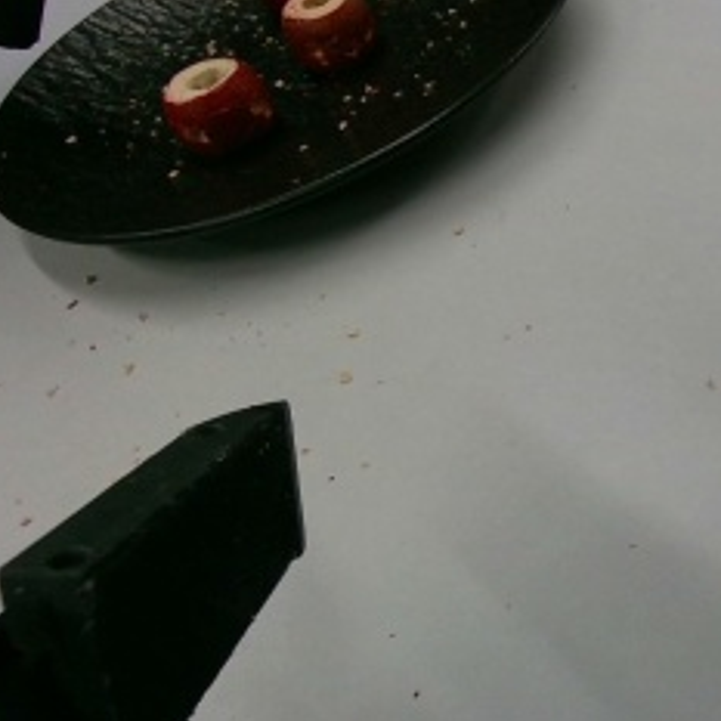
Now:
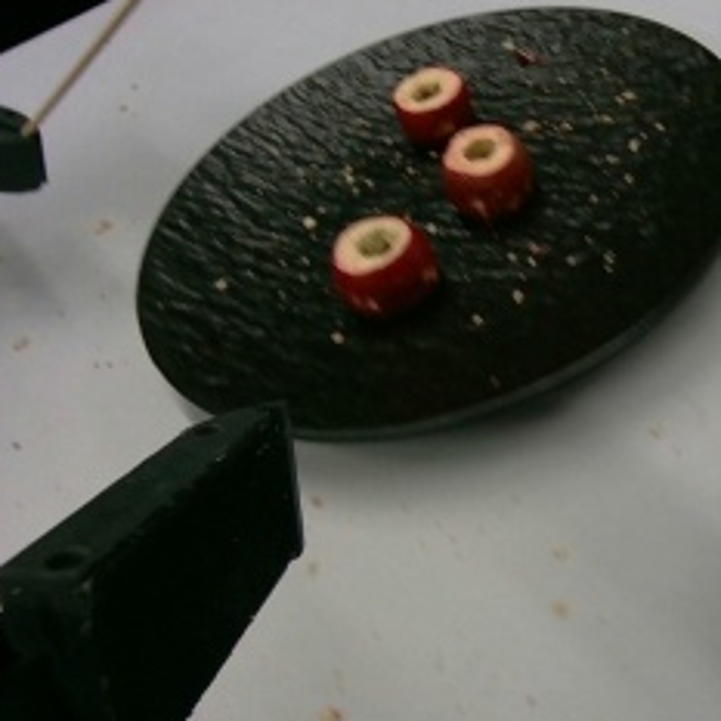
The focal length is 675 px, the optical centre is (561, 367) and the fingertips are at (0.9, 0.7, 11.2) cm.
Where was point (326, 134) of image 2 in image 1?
[194, 14]
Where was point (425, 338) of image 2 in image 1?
[252, 167]
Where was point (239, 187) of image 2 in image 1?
[102, 60]
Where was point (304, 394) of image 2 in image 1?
[126, 214]
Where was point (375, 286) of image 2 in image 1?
[200, 115]
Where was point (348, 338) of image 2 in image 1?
[182, 173]
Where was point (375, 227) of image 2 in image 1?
[208, 67]
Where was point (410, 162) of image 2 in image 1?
[270, 32]
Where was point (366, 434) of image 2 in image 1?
[171, 231]
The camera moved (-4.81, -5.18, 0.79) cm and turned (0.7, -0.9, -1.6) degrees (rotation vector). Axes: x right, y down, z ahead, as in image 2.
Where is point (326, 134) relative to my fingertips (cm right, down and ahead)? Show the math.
Same point in image 1: (194, 14)
Lens distortion: small
Corrected for the turn = (194, 14) rotated by (-0.7, 0.9, 1.6) degrees = (220, 17)
Shift in y = 17 - 134 = -117 px
Pixels from centre = 17 - 367 = -350 px
Depth = (focal length · move down - pixels from centre · move ahead) / shift = (675 · (-5.18) - (-350) · 0.79) / (-117) = (-3496.5 - (-276.5)) / (-117) = -3220 / (-117) = 27.5 cm
Right of the camera = (x - centre x) · depth / focal length = (326 - 561) · 27.5 / 675 = -9.6 cm
Down from the camera = (y - centre y) · depth / focal length = (134 - 367) · 27.5 / 675 = -9.5 cm
From the fingertips = (right, down, depth) - fingertips = (-9.6, -9.5, 27.5) - (0.9, 0.7, 11.2) = (-10.5, -10.2, 16.3) cm
Is that point where the fingertips would close? no
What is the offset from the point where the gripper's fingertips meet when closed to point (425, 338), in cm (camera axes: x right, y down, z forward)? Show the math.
Same point in image 1: (252, 167)
Lens distortion: small
Corrected for the turn = (252, 167) rotated by (-0.7, 0.9, 1.6) degrees = (271, 169)
Shift in y = 169 - 338 = -169 px
Pixels from centre = 169 - 367 = -198 px
Depth = (focal length · move down - pixels from centre · move ahead) / shift = (675 · (-5.18) - (-198) · 0.79) / (-169) = (-3496.5 - (-156.42)) / (-169) = -3340.08 / (-169) = 19.8 cm
Right of the camera = (x - centre x) · depth / focal length = (425 - 561) · 19.8 / 675 = -4.0 cm
Down from the camera = (y - centre y) · depth / focal length = (338 - 367) · 19.8 / 675 = -0.9 cm
From the fingertips = (right, down, depth) - fingertips = (-4.0, -0.9, 19.8) - (0.9, 0.7, 11.2) = (-4.9, -1.6, 8.6) cm
Is that point where the fingertips would close? no
